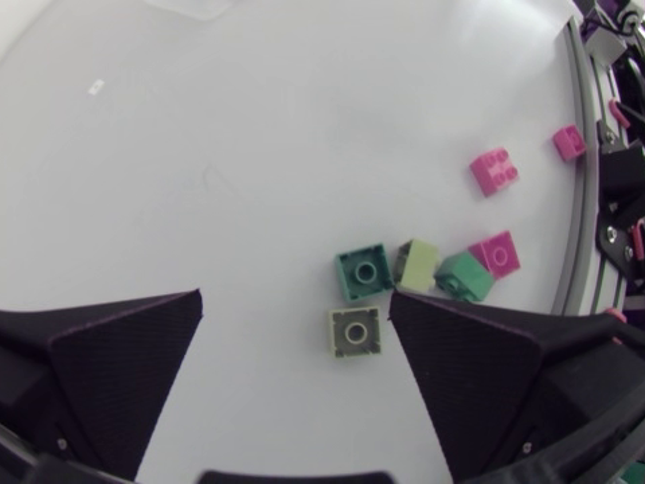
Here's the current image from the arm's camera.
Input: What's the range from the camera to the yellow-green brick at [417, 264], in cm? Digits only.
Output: 18.3
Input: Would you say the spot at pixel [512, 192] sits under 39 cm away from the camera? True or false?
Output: true
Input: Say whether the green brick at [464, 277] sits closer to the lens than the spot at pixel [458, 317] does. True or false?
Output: false
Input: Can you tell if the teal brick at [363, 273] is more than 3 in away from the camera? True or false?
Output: true
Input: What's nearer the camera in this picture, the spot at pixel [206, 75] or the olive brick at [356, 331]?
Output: olive brick at [356, 331]
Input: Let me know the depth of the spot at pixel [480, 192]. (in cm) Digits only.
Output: 22.9
